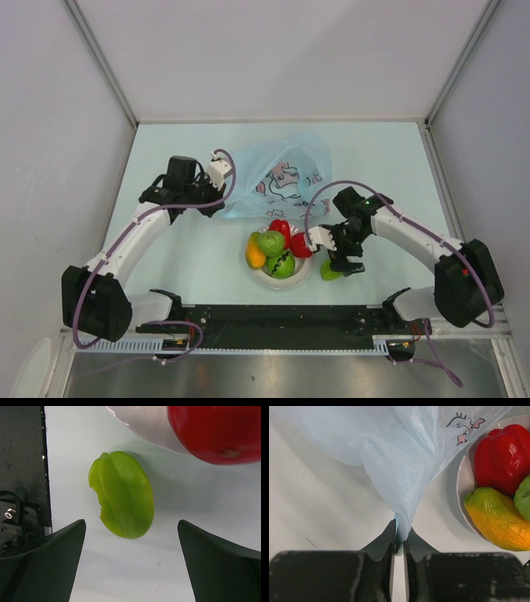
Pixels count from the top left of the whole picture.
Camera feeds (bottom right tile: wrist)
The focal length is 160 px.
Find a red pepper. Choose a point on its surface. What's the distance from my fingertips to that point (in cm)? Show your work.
Where the fingertips would meet: at (398, 524), depth: about 14.9 cm
Red pepper: at (503, 457), depth: about 19.2 cm
Forward = object depth - fingertip depth = 19.2 - 14.9 = 4.3 cm
Right of the fingertips: about 12.7 cm
Down from the fingertips: about -7.6 cm
Distance = sqrt(forward^2 + right^2 + down^2) = sqrt(4.3^2 + 12.7^2 + (-7.6)^2) = 15.4 cm
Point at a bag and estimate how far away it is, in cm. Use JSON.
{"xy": [391, 455], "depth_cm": 14.7}
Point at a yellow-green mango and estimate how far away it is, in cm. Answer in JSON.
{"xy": [497, 522], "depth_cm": 20.0}
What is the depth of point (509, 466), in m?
0.19
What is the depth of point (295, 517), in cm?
27.9
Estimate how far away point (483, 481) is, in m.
0.23
